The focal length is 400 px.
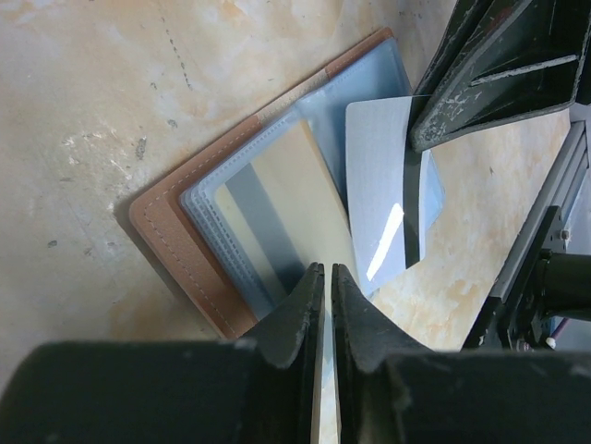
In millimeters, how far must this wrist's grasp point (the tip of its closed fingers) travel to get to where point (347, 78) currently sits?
82

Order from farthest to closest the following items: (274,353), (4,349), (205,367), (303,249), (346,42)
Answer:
(346,42) → (303,249) → (4,349) → (274,353) → (205,367)

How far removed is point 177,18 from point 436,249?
19.3 cm

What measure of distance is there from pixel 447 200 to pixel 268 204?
16.2 centimetres

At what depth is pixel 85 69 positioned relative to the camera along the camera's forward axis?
4.31 inches

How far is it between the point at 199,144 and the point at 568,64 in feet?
0.531

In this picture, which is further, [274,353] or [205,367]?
[274,353]

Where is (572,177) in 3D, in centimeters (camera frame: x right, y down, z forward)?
(37.1, -6.0, 50.4)

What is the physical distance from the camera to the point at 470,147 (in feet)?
0.920

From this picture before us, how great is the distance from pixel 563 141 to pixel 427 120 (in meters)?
0.473

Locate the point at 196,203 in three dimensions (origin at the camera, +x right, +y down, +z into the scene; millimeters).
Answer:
(-29, -5, 120)

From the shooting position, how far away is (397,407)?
3.0 cm

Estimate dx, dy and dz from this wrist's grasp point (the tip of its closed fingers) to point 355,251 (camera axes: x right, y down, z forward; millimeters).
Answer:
(14, -7, 22)

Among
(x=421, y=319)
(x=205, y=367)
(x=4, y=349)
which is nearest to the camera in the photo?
(x=205, y=367)

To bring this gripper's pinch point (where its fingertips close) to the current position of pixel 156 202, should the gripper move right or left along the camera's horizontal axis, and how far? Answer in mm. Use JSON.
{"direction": "left", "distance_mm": 53}

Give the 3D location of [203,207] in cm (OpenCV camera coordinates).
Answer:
(-2.7, -0.4, 12.1)

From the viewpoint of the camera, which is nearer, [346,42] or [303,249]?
[303,249]

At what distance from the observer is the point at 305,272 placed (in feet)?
0.484

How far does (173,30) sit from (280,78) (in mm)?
44

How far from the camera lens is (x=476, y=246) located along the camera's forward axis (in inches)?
11.43

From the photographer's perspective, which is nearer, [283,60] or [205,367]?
[205,367]

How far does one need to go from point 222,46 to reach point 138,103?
37 mm

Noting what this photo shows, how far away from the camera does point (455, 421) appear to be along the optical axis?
0.094 ft

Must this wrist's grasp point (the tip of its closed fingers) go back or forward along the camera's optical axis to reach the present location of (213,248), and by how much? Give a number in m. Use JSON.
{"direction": "back", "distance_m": 0.021}

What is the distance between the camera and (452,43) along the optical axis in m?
0.165

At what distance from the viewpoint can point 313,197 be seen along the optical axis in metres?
0.152

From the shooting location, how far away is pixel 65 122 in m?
0.107
